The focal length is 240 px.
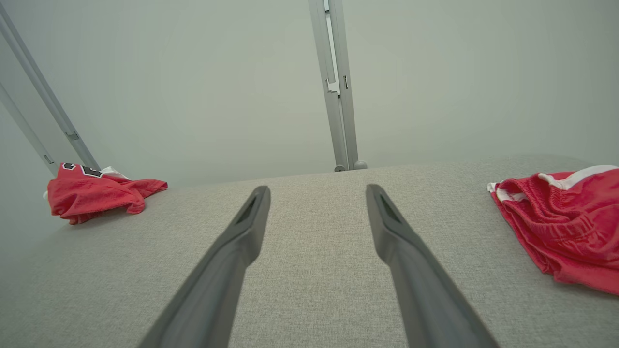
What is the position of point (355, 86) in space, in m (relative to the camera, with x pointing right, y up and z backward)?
(0.131, 0.240, -0.661)

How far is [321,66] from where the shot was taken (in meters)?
0.65

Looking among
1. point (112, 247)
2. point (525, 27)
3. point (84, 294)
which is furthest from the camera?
point (525, 27)

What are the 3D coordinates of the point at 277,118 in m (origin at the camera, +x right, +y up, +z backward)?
(-0.095, 0.168, -0.736)

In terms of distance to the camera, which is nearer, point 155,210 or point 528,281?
point 528,281

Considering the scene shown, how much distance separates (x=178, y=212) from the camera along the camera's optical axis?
0.43 metres

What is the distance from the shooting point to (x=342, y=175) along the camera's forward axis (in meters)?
0.46

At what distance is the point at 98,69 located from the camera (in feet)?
2.49

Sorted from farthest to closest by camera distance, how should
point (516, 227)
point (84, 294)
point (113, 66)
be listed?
point (113, 66) > point (84, 294) > point (516, 227)

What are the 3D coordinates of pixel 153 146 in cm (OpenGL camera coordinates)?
(-57.3, 9.7, -86.8)

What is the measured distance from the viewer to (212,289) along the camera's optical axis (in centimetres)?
6.3

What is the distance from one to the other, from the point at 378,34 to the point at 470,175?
42.1cm

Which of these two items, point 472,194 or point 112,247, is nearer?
point 472,194

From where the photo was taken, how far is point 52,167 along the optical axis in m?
0.82

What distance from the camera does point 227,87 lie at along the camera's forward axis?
0.72 m

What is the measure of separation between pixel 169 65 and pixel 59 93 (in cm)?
50.6

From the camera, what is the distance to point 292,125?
74.0cm

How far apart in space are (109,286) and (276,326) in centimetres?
24.5

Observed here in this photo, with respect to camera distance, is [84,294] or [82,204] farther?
[82,204]

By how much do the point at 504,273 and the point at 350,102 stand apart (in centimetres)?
55.6

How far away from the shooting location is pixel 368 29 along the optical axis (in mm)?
591

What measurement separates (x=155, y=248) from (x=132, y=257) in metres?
0.03

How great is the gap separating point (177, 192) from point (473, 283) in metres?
0.56
